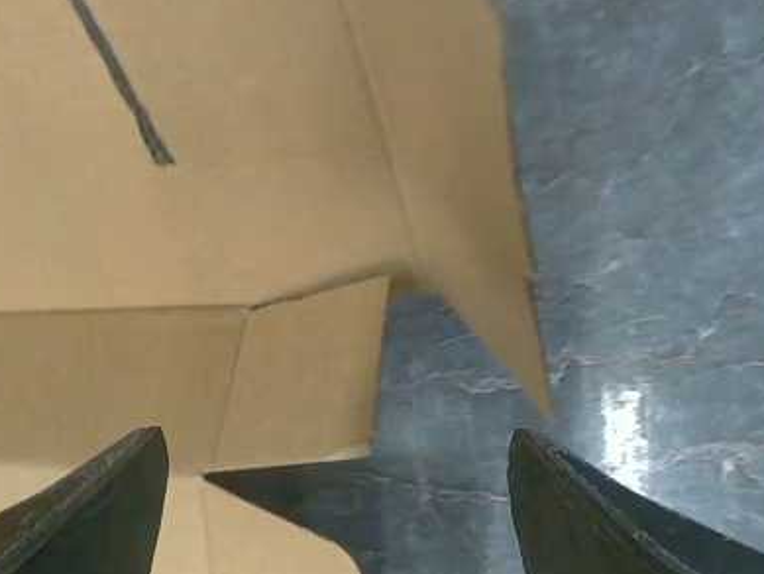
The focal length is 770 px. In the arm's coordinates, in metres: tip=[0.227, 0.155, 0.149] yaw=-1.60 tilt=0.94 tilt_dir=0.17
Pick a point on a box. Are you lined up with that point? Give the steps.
Box: at (99, 148)
Spot straight below the gripper: (434, 410)
Offset right in the picture: about -0.082 m
Offset up in the picture: about 0.078 m
Picture right, in the arm's axes = (cos(yaw), sin(yaw)) = (cos(-1.60), sin(-1.60)) = (-0.029, -1.000)
Picture up, in the arm's axes = (-sin(yaw), cos(yaw)) = (1.000, -0.029)
Move = offset right * picture right + offset up * picture up = -0.082 * (-0.029, -1.000) + 0.078 * (1.000, -0.029) = (0.080, 0.080) m
New position = tip + move = (0.227, 0.155) + (0.080, 0.080) = (0.307, 0.235) m
Length of the move = sqrt(0.080^2 + 0.080^2) = 0.113 m
Lined up (within 0.02 m)? 0.113 >= 0.02, so no
